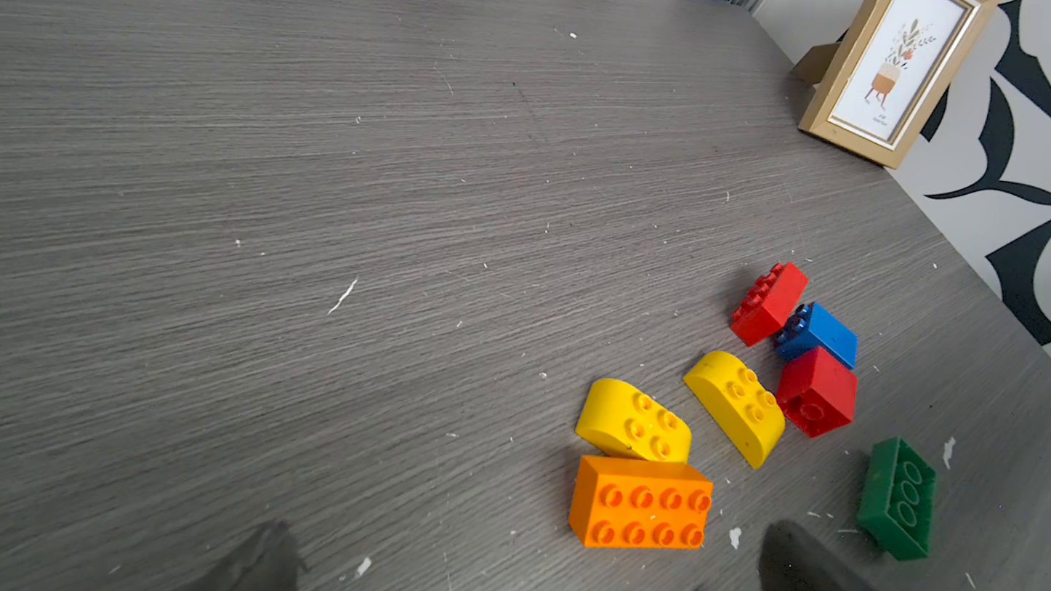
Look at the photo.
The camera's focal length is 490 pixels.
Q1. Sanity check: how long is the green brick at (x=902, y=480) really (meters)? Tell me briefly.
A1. Probably 0.070 meters.

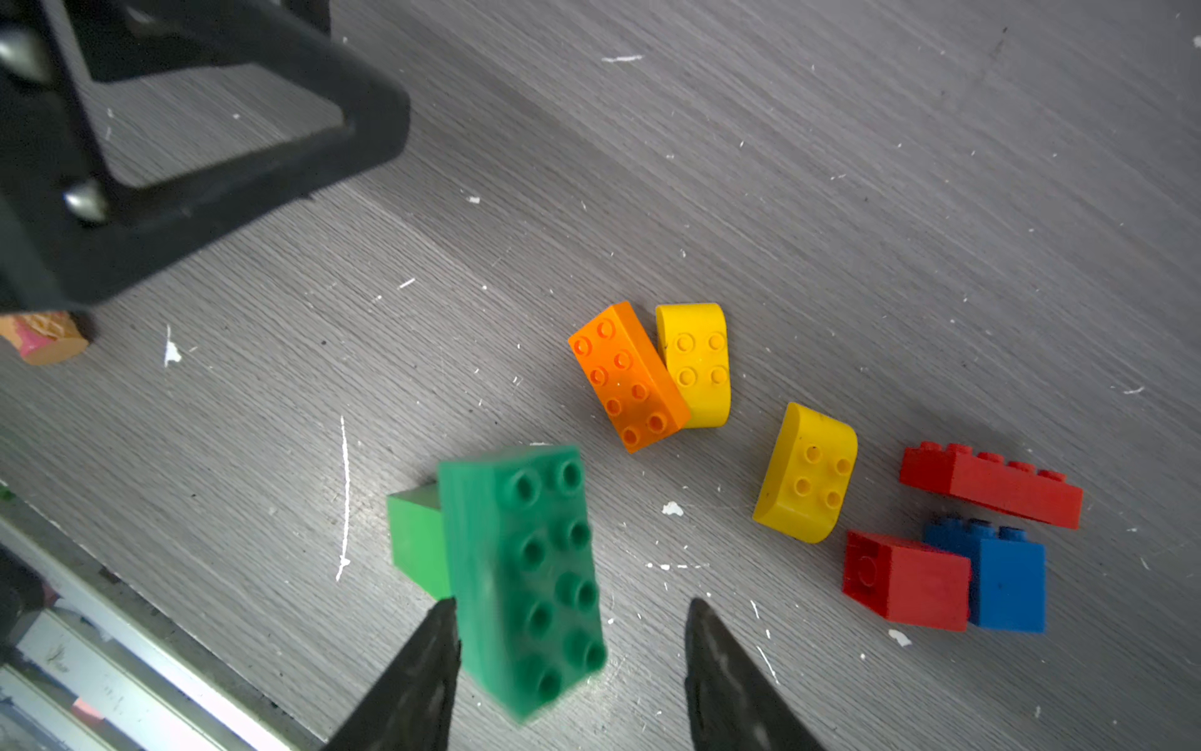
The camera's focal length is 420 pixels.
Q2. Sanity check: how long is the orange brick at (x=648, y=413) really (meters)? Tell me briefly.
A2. Probably 0.062 meters.

